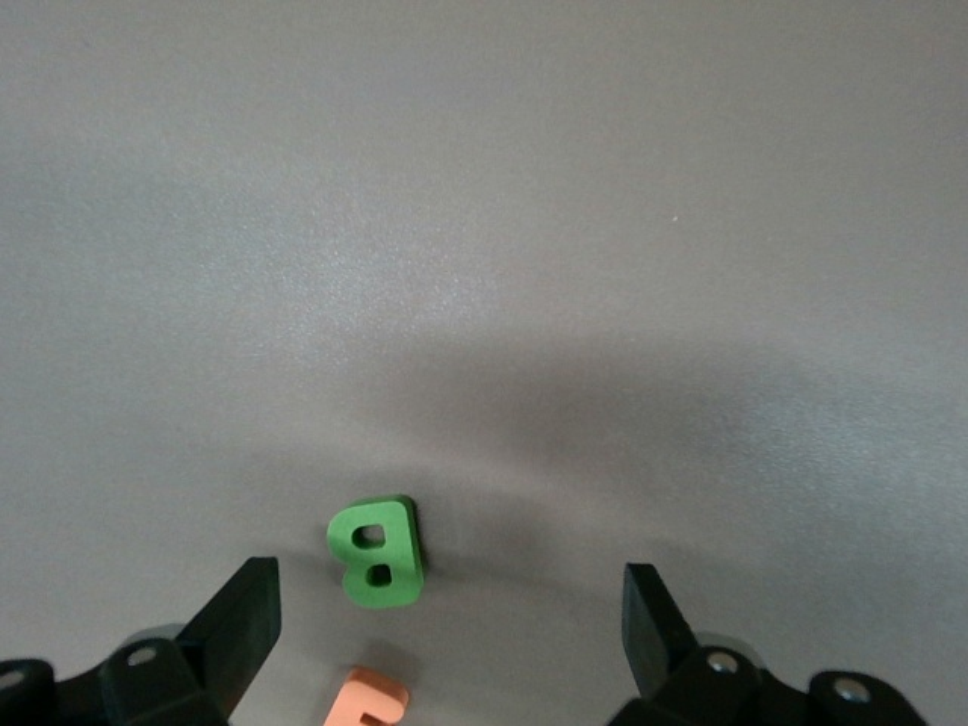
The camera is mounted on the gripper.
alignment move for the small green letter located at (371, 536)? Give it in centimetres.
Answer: left by 2.5 cm / up by 1.0 cm
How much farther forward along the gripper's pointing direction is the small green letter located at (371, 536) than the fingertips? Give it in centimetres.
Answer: 1.5 cm
